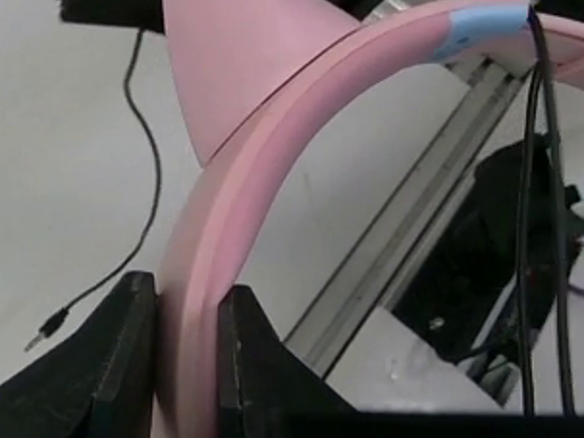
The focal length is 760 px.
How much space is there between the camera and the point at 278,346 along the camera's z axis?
0.352 feet

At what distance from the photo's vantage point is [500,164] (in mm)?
588

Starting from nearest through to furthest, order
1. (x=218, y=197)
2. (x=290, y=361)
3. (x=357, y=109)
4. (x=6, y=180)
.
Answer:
(x=290, y=361)
(x=218, y=197)
(x=6, y=180)
(x=357, y=109)

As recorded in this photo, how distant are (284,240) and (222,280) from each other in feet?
1.669

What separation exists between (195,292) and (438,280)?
0.543 metres

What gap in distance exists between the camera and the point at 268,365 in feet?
0.326

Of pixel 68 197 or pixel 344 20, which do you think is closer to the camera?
pixel 344 20

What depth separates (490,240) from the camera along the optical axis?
614 mm

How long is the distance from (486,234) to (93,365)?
55.5 cm

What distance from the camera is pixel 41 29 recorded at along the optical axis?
664 mm

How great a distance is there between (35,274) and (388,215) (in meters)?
0.313

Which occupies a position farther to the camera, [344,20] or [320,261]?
[320,261]

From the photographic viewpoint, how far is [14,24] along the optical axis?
0.657 metres

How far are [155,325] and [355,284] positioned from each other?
517 millimetres

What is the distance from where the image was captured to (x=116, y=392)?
8.9 cm

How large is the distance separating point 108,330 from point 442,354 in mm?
540

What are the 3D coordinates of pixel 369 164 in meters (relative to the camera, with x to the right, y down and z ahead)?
(0.070, -0.050, 0.713)

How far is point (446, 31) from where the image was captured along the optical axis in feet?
0.521

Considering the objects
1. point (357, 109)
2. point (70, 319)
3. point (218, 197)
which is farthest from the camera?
point (357, 109)

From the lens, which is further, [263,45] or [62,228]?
[62,228]

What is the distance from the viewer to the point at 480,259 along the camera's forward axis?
0.641 meters

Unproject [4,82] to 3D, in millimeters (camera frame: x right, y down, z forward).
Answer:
(-246, -117, 625)

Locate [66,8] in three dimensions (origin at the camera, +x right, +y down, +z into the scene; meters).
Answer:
(-0.075, -0.070, 0.246)
